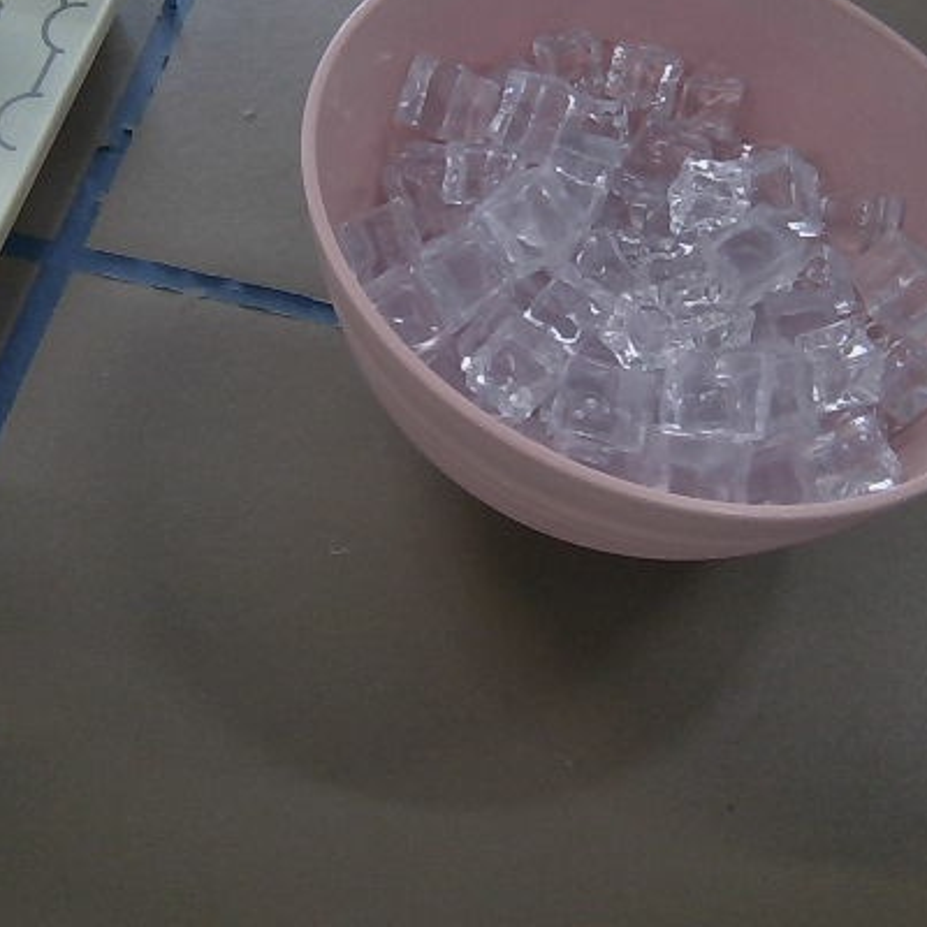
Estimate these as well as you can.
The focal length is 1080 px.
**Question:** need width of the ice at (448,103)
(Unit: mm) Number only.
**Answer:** 28

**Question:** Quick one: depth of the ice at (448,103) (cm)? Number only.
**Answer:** 32.6

